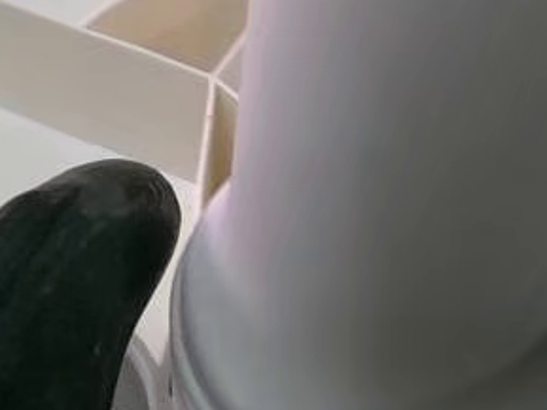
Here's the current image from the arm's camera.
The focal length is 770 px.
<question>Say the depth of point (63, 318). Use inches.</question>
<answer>approximately 2.7 inches</answer>
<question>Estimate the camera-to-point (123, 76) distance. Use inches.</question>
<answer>approximately 6.0 inches</answer>
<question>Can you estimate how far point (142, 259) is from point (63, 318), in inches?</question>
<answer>approximately 0.6 inches</answer>
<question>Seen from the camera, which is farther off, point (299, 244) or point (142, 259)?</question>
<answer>point (142, 259)</answer>
